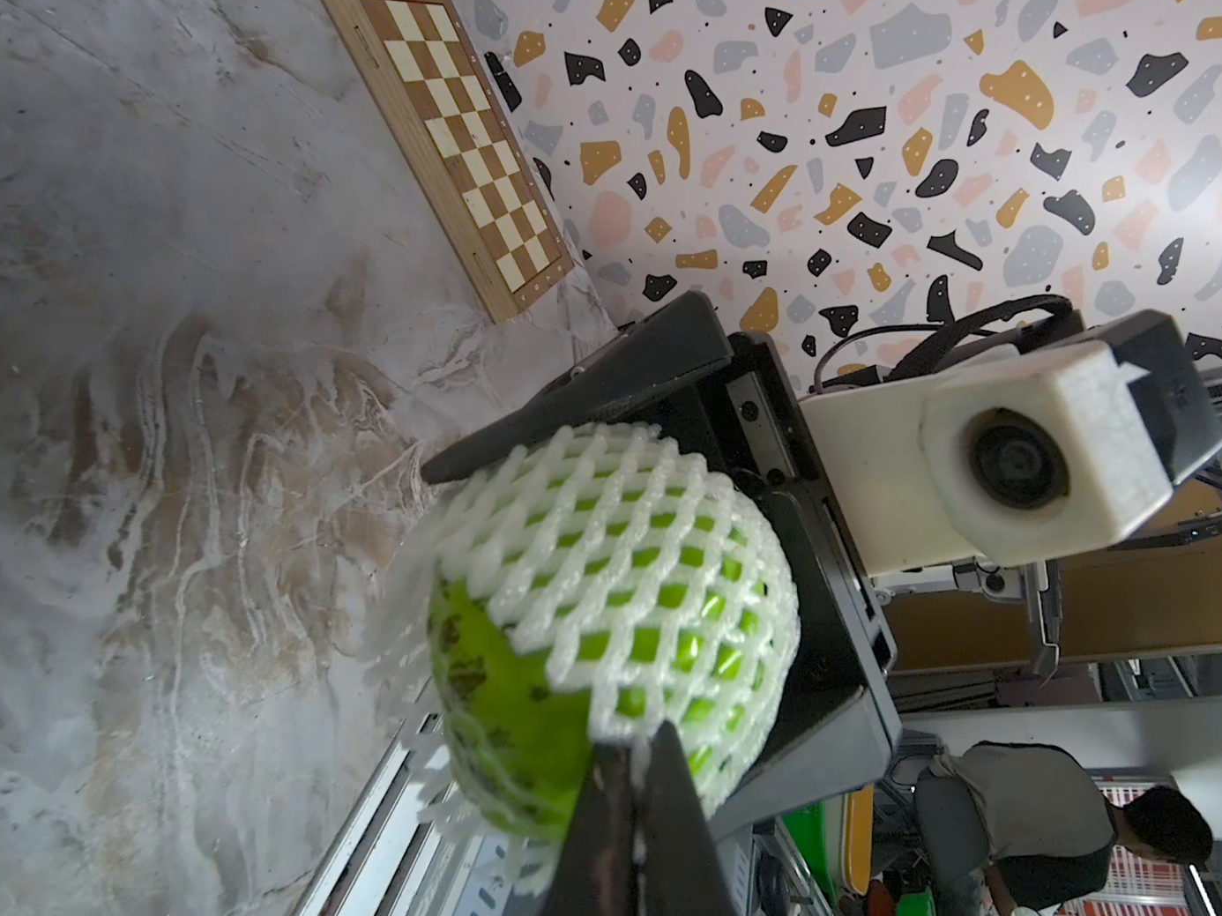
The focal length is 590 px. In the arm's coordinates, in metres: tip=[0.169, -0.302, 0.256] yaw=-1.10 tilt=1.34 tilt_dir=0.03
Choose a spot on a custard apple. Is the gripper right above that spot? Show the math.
Custard apple: at (515, 713)
Spot straight below the gripper: (484, 766)
Offset right in the image ≈ -0.012 m, ignoring height (the point only appears right of the landing spot because of the viewpoint)
Offset up in the image ≈ 0.006 m
Image right, in the arm's axes = (cos(yaw), sin(yaw)) = (cos(-1.10), sin(-1.10)) = (0.454, -0.891)
Image up, in the arm's axes = (-sin(yaw), cos(yaw)) = (0.891, 0.454)
Move = offset right × image right + offset up × image up = -0.012 × (0.454, -0.891) + 0.006 × (0.891, 0.454) = (0.000, 0.013) m
Target = tip + move = (0.169, -0.302) + (0.000, 0.013) = (0.169, -0.289) m
Length of the move = √(0.000² + 0.013²) = 0.013 m
Lined up (within 0.02 m)? 0.013 < 0.02, so yes
